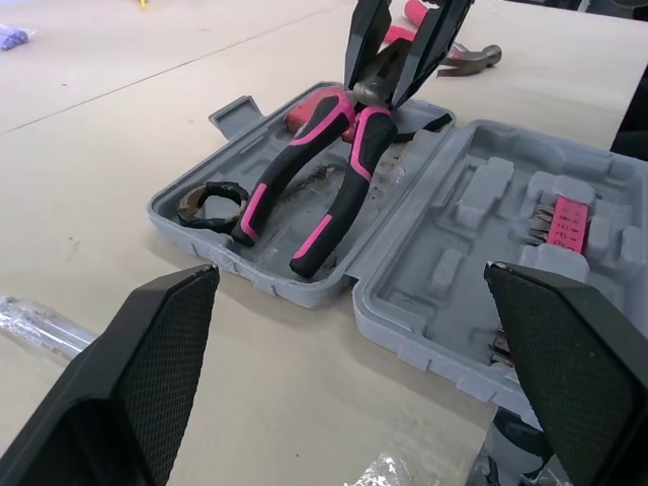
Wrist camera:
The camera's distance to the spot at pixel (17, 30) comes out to 46 cm.
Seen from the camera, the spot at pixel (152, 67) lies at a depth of 38 cm.
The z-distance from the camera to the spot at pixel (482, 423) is 14 cm.
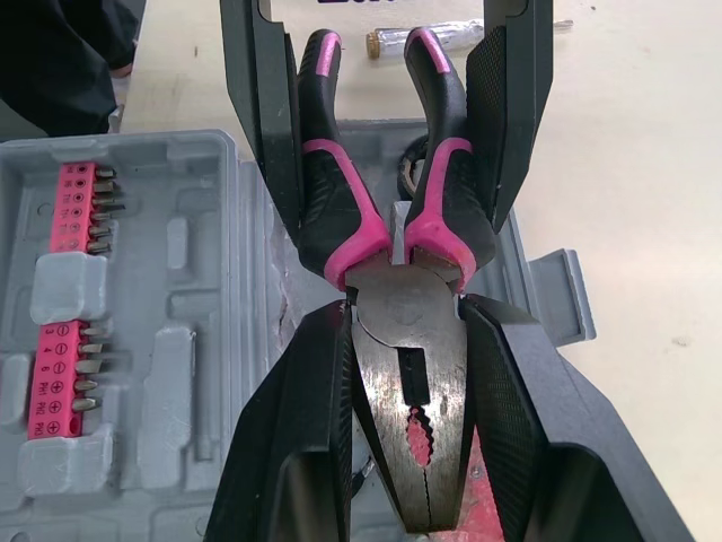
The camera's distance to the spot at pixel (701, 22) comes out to 27 cm.
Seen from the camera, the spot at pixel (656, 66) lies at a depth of 26 cm.
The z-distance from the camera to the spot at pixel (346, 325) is 8 cm.
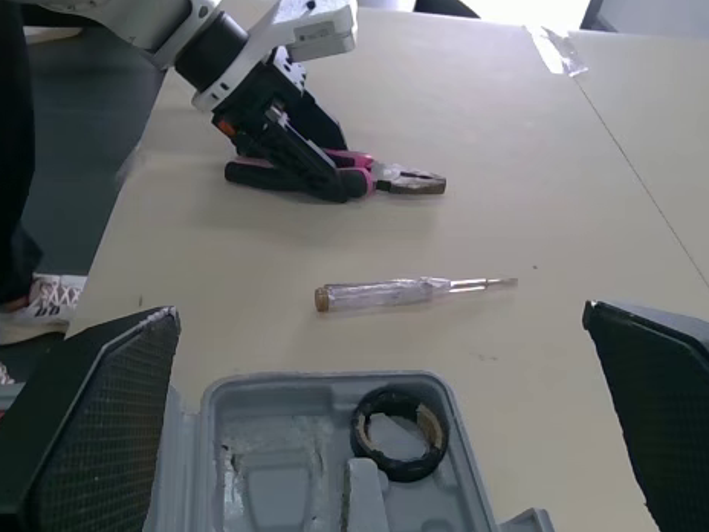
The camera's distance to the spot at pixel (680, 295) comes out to 39 cm.
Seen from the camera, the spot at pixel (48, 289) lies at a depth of 106 cm.
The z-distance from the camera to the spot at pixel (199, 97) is 38 cm.
